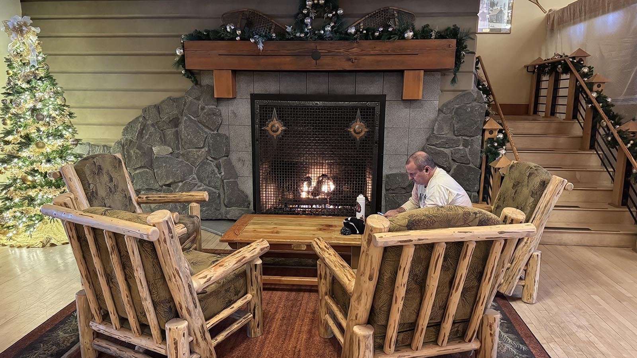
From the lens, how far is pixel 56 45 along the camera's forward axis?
4039 millimetres

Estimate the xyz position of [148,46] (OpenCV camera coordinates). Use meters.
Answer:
(-1.69, -1.31, 3.94)

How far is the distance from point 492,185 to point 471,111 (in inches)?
28.0

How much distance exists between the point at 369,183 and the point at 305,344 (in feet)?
6.72

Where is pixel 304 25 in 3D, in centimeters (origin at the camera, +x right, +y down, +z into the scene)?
(-12, -138, 357)

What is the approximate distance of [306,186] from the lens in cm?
402

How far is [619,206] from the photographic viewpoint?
153 inches

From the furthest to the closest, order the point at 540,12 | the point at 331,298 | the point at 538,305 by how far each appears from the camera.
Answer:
the point at 540,12 > the point at 538,305 > the point at 331,298

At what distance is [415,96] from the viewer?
3615 millimetres

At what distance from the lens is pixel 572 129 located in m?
4.79

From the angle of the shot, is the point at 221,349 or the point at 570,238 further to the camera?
the point at 570,238

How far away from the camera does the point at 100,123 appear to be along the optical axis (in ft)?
13.7

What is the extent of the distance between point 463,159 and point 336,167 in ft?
3.98

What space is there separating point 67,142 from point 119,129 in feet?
1.78

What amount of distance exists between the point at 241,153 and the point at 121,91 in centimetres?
141

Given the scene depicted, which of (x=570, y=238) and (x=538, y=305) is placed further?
(x=570, y=238)

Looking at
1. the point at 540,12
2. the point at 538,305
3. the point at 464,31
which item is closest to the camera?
the point at 538,305

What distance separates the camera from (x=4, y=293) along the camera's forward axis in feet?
8.93

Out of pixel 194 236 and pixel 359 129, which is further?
pixel 359 129

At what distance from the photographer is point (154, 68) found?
157 inches

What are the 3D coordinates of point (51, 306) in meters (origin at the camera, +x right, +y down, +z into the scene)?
(-1.72, 0.82, 2.55)

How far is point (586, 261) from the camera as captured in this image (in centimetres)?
330

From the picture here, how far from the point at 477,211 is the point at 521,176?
4.41ft
